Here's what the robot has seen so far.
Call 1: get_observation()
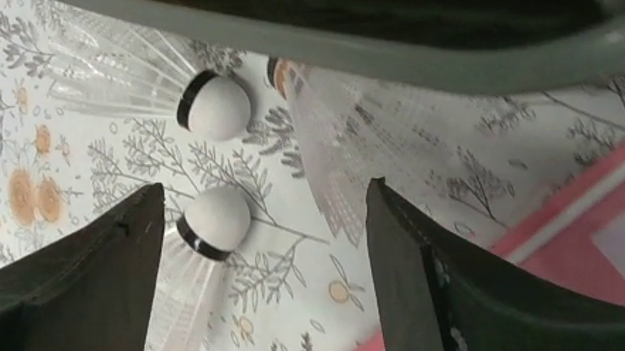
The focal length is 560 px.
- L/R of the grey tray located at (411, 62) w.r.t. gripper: Right.
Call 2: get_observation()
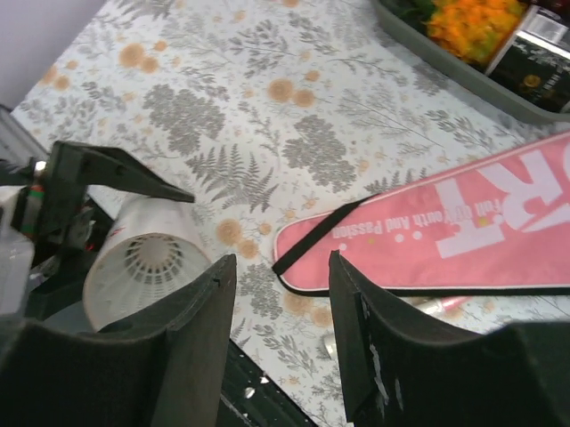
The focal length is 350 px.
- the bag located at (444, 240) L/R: Right.
